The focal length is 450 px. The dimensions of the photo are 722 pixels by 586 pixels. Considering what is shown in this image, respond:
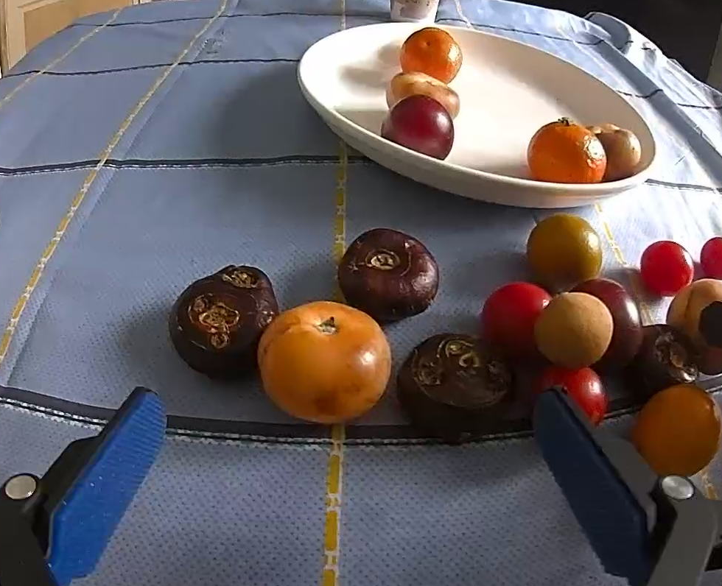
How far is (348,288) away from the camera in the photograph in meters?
0.185

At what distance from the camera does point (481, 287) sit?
0.206 meters

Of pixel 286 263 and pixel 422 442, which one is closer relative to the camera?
pixel 422 442

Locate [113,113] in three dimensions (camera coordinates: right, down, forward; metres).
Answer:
(-0.193, -0.138, 0.295)

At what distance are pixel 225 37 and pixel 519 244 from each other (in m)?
0.375

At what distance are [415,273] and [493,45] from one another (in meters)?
0.298

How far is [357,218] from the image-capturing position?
23.1cm

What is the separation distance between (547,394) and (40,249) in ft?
0.808

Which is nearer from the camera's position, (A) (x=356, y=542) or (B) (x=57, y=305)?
(A) (x=356, y=542)

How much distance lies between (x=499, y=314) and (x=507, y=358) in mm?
18

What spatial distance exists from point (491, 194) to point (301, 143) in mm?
126

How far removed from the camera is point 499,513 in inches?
5.46

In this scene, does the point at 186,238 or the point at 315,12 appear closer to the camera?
the point at 186,238

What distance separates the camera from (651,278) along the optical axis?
20.5 centimetres

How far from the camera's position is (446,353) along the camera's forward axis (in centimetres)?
15.8

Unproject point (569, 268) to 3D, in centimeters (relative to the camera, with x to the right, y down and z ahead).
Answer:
(9.3, -1.0, 18.7)

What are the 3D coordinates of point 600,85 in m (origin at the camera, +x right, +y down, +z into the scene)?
(0.204, -0.172, 0.316)

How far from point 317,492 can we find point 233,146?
214 millimetres

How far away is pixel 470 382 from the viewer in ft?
0.491

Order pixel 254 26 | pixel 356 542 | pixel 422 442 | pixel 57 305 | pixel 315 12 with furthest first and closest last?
pixel 315 12
pixel 254 26
pixel 57 305
pixel 422 442
pixel 356 542

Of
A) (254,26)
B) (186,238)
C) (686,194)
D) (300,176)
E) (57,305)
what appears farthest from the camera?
(254,26)

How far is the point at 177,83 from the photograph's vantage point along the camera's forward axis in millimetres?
328

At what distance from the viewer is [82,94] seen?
0.316 m
